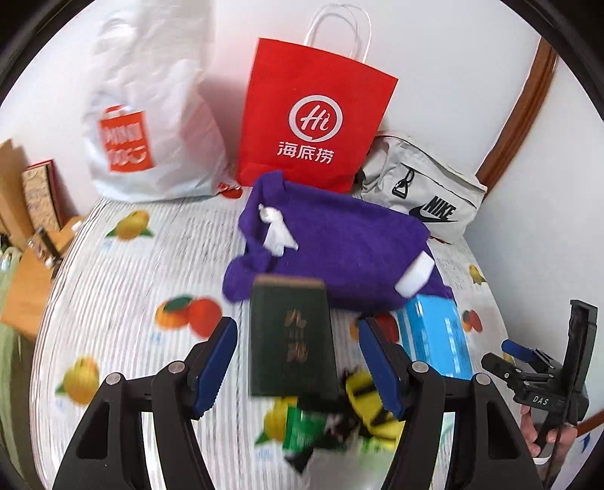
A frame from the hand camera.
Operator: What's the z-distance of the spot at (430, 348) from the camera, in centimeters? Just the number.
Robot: 24.1
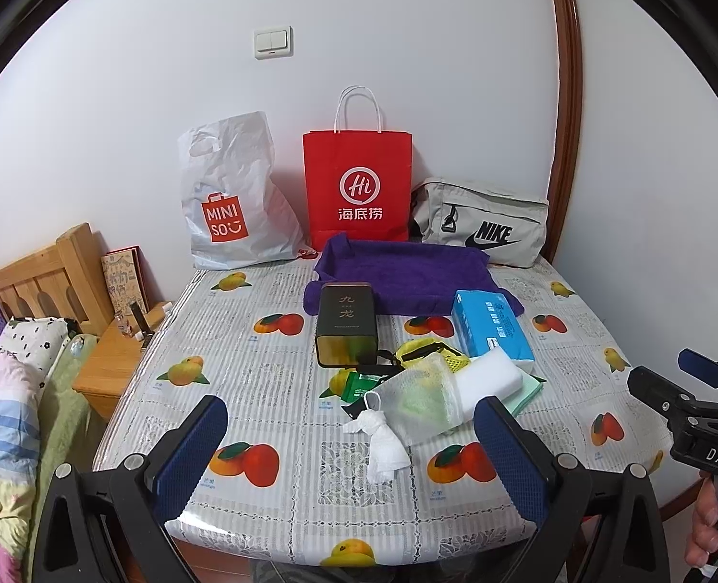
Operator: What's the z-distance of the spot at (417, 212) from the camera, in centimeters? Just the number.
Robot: 67.4
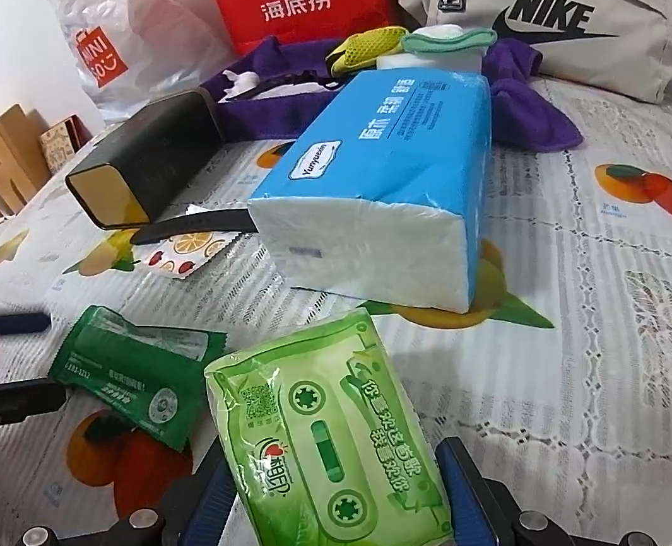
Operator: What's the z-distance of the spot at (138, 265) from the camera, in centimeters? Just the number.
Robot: 23.9
